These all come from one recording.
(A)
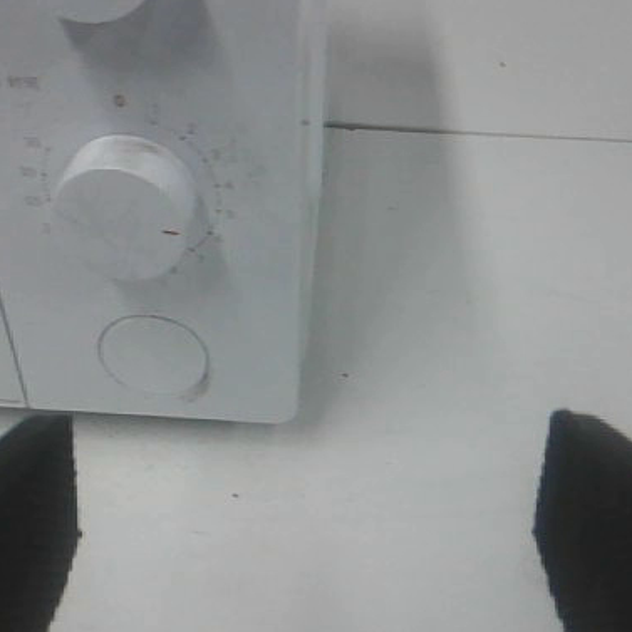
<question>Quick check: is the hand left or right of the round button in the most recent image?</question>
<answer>Right.</answer>
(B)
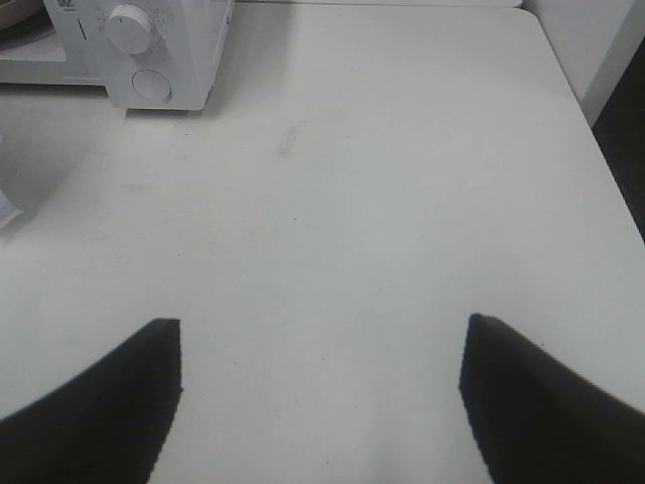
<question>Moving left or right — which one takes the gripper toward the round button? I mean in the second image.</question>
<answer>Left.</answer>
